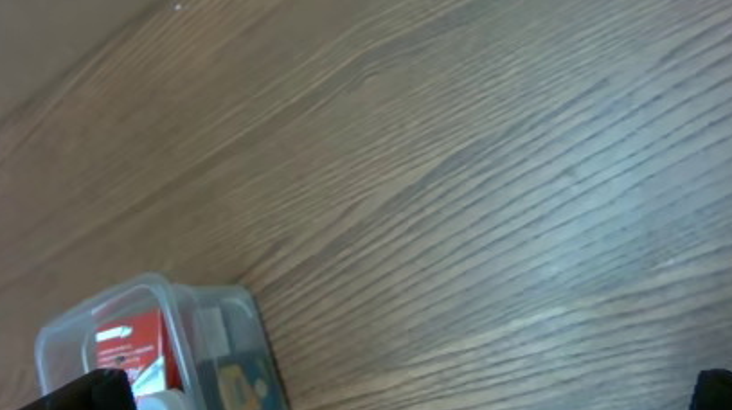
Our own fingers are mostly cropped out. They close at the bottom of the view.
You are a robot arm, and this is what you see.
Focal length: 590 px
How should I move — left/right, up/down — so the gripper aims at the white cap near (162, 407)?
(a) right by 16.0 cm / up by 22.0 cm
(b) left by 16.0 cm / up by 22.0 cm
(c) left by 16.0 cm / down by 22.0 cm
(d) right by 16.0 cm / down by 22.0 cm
c

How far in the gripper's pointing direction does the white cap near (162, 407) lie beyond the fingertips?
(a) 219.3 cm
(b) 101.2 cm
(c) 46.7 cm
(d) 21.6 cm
d

